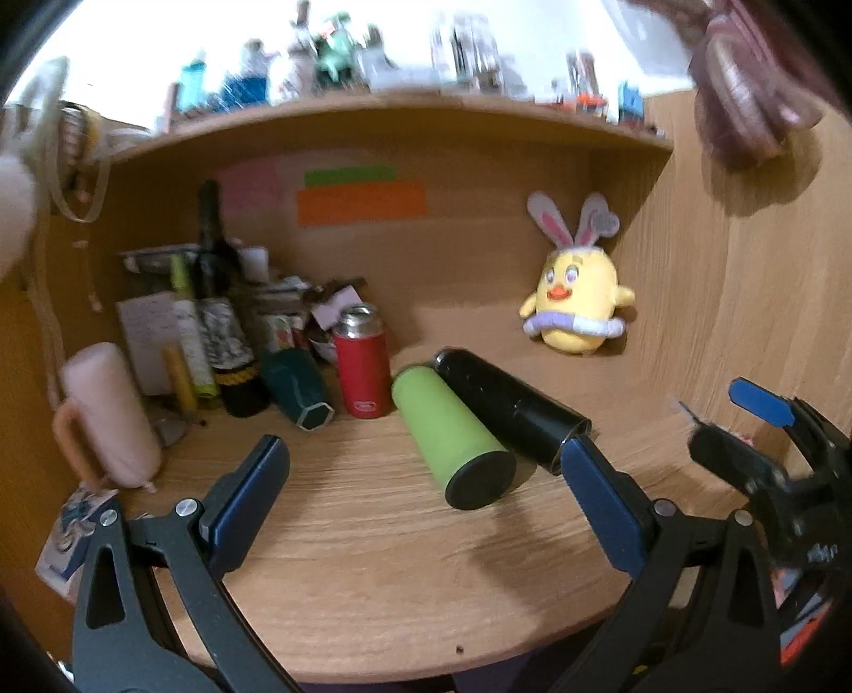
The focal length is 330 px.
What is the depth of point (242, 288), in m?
0.339
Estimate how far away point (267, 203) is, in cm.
44.8
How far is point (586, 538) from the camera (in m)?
0.215
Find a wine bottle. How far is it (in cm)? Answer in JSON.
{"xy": [217, 273], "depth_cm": 30.8}
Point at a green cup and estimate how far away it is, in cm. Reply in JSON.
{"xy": [468, 462], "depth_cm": 23.4}
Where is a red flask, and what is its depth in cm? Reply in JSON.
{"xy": [359, 333], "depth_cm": 34.0}
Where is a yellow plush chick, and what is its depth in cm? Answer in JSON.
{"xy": [578, 294], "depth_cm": 46.0}
